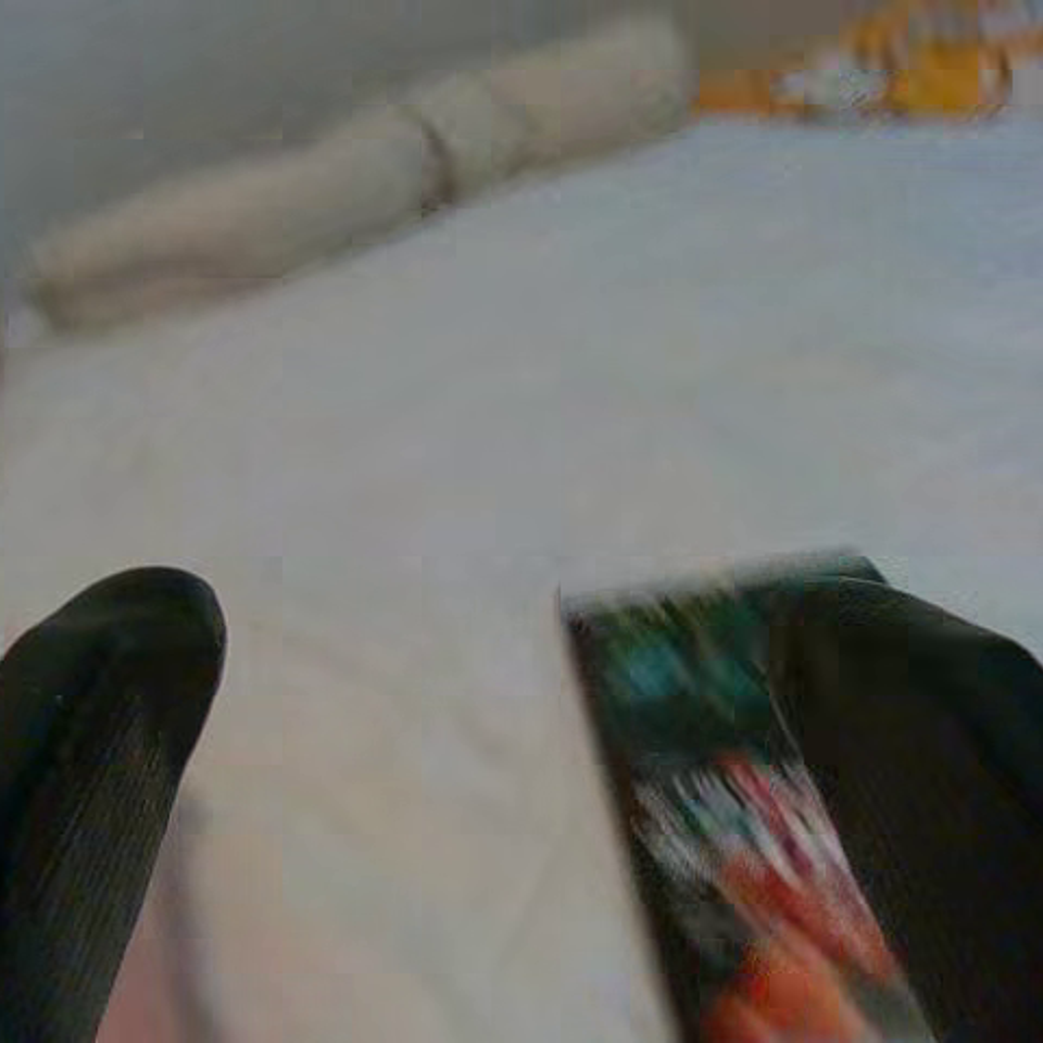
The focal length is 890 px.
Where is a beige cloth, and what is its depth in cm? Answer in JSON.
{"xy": [200, 237], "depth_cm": 93.1}
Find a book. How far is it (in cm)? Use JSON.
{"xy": [772, 946], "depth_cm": 27.6}
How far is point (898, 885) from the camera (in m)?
0.078
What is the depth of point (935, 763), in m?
0.072
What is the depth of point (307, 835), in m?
0.363
